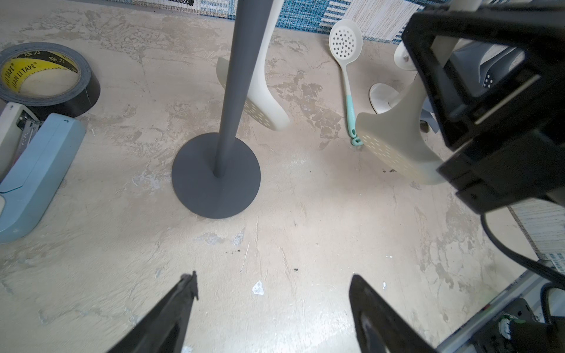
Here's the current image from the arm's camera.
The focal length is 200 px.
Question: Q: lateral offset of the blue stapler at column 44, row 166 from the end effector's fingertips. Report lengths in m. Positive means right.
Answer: -0.258

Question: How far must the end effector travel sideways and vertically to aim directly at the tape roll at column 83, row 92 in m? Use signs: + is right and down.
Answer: [-0.261, -0.056]

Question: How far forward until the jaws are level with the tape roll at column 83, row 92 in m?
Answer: 0.227

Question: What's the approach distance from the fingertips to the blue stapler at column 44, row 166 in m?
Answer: 0.139

